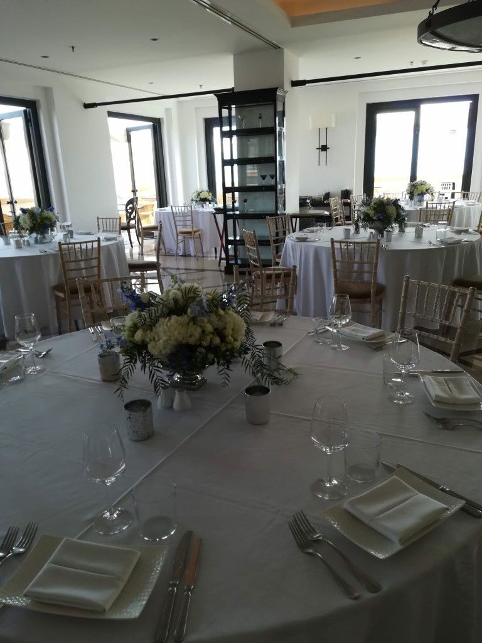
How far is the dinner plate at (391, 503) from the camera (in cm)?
100.6
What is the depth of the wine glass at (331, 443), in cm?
106.7
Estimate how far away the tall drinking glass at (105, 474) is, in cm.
97.6
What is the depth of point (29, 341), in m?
1.75
